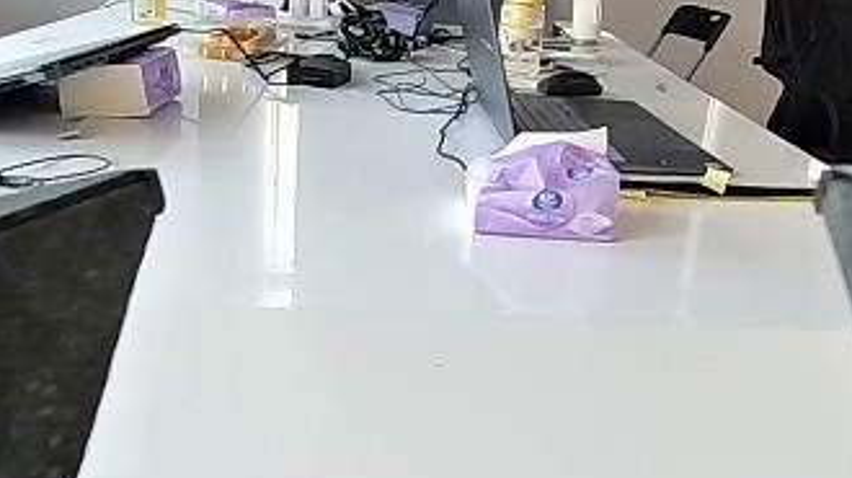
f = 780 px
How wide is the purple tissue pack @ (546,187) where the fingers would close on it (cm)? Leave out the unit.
8.1

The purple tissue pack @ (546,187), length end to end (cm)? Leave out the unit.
11.9

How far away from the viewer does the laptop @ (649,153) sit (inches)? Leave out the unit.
33.9

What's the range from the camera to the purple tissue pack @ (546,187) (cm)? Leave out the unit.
62.1

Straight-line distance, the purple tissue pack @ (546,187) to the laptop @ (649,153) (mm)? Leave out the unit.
271

